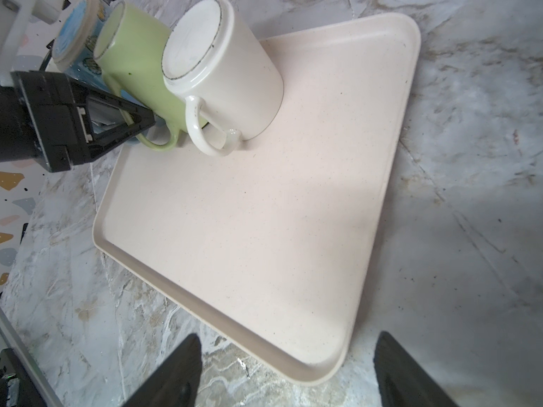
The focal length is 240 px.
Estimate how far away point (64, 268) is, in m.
0.390
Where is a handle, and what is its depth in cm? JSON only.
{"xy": [193, 102], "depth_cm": 19.1}
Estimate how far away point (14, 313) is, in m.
0.446
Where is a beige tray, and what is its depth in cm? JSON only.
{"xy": [247, 232], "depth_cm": 22.1}
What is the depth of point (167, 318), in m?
0.249
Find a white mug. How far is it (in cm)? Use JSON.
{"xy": [219, 71], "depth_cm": 18.1}
